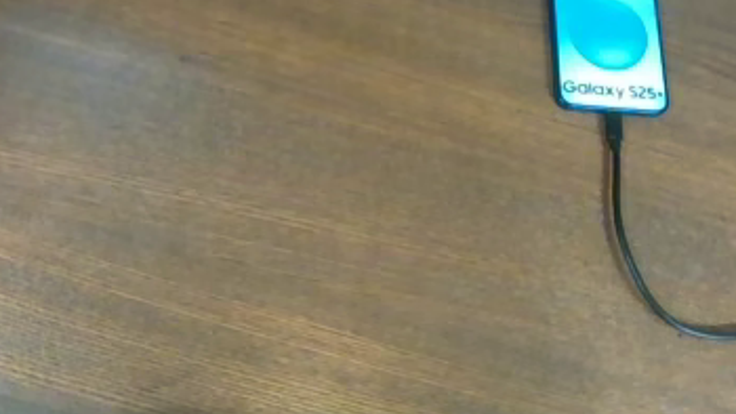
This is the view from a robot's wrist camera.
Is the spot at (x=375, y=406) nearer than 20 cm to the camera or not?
Nope.

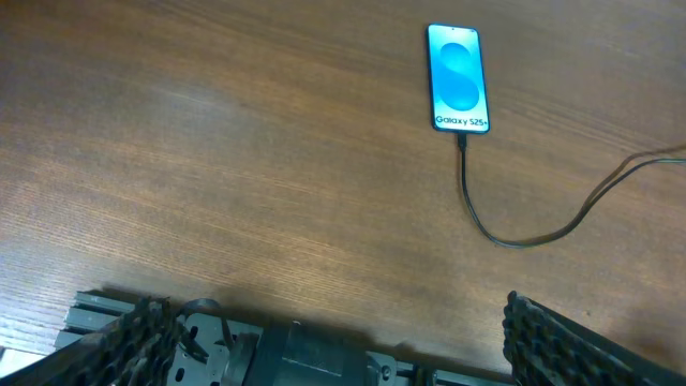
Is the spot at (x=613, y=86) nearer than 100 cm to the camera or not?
Yep.

